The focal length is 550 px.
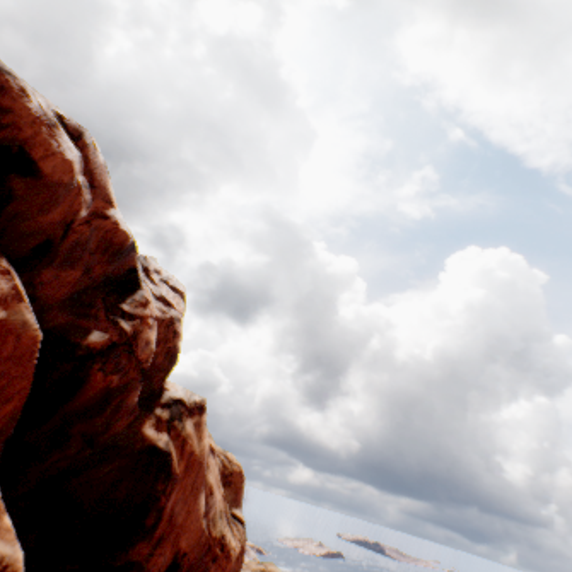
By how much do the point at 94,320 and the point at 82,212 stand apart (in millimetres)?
2300

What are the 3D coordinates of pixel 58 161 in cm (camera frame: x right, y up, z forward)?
(-338, 194, 852)

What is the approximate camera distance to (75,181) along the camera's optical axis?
9.03 m

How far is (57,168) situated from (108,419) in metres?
5.19

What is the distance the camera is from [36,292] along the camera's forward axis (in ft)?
31.8

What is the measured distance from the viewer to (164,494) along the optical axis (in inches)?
473

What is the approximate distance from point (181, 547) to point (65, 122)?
10059mm

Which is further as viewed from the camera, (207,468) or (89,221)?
(207,468)

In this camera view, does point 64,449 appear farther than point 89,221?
Yes

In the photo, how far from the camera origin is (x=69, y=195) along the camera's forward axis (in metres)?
8.96

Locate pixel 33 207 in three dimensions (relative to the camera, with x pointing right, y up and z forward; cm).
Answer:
(-375, 124, 856)

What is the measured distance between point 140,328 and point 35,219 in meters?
3.84

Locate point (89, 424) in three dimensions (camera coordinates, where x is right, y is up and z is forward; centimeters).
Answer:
(-364, -255, 1104)

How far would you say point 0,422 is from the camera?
7.77 metres

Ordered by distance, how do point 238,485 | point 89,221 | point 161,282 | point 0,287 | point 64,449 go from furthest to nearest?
point 238,485, point 161,282, point 64,449, point 89,221, point 0,287

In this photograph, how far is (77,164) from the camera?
9.12m

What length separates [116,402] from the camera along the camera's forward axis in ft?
37.3

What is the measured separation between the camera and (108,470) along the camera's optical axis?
11309 millimetres

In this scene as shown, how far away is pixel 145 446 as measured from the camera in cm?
1185

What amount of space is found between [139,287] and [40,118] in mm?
5442

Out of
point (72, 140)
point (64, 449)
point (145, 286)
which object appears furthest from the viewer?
point (145, 286)

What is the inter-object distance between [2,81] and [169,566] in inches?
431

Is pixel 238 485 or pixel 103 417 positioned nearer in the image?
pixel 103 417
